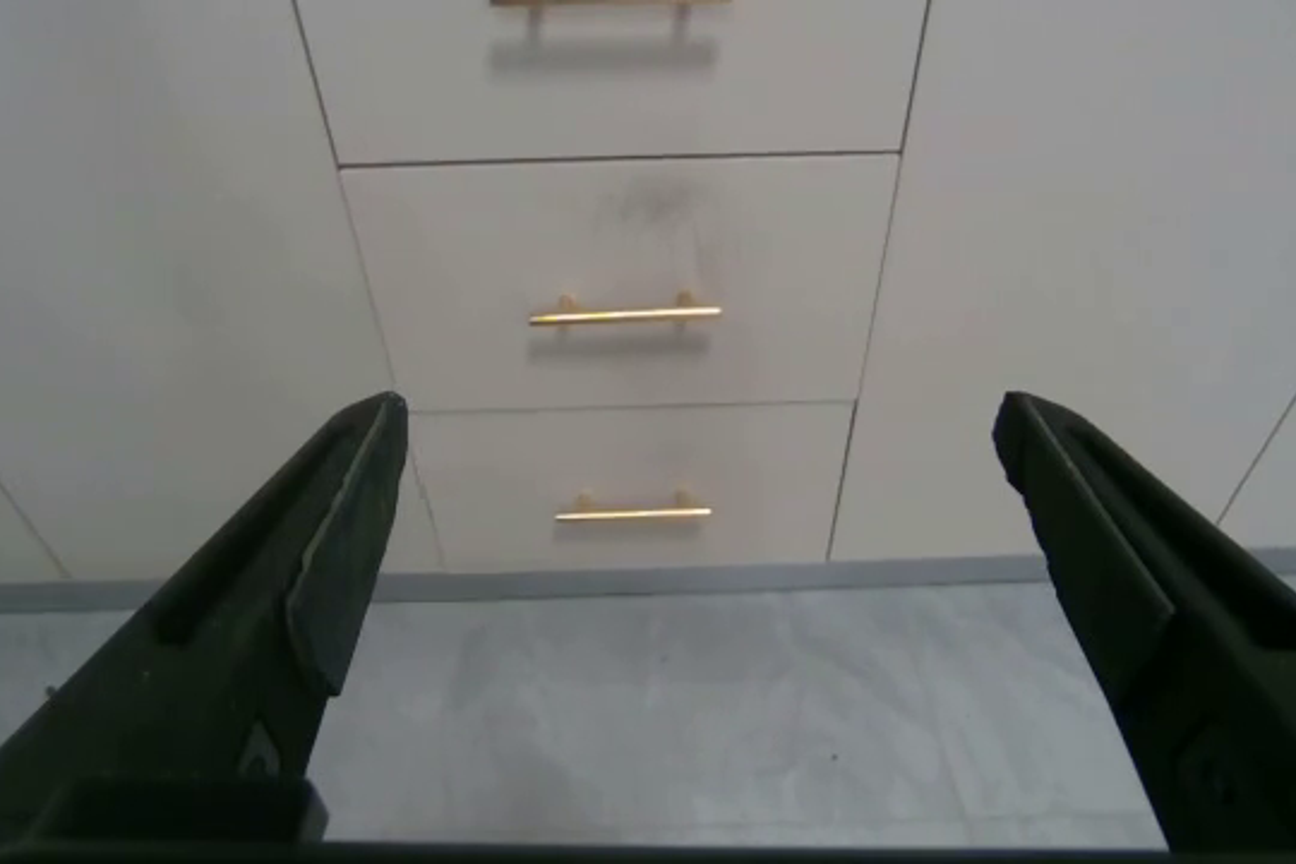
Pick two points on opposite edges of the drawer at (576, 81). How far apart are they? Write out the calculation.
True size ≈ 39.1 cm
Opposite edges: (320, 81), (910, 81)
Size in the image = 910 − 320 = 590 px
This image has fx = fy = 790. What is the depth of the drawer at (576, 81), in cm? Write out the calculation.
Distance from the camera = focal length × true size ÷ size in the image = 790 × 39.1 ÷ 590 = 52.4 cm
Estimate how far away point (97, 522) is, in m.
0.78
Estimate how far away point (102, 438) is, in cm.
70.8
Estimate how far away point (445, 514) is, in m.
0.77
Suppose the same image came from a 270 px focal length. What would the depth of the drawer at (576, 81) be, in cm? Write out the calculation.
Distance from the camera = focal length × true size ÷ size in the image = 270 × 39.1 ÷ 590 = 17.9 cm
